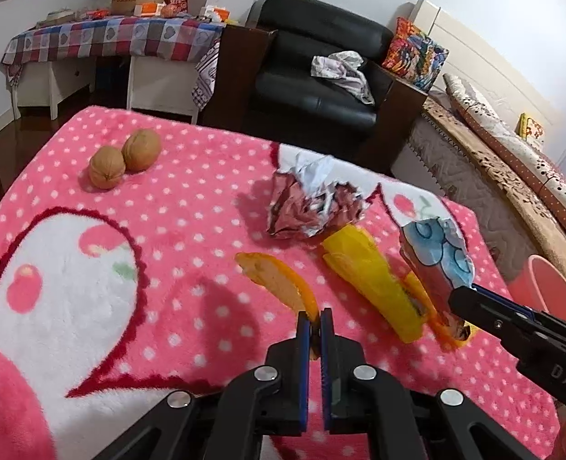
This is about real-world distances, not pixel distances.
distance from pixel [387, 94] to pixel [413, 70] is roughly 50.8 cm
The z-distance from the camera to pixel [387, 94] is 103.5 cm.
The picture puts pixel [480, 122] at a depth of 99.3 cm.
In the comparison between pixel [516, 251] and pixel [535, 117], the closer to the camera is pixel [516, 251].
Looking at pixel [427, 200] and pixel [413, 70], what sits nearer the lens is pixel [427, 200].
